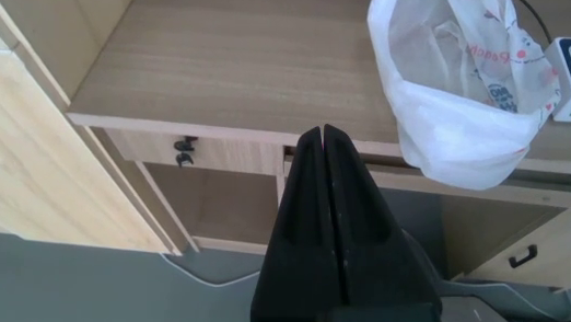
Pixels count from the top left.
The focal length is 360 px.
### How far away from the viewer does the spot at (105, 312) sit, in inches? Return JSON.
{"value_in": 39.7}

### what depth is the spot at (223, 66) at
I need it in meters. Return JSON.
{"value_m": 0.555}

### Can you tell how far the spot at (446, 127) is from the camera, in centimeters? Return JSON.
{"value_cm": 41.3}

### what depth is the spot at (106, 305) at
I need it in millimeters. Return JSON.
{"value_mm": 1020}

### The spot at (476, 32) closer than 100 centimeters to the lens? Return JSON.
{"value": true}

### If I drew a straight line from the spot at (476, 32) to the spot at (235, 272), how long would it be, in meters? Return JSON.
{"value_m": 0.872}

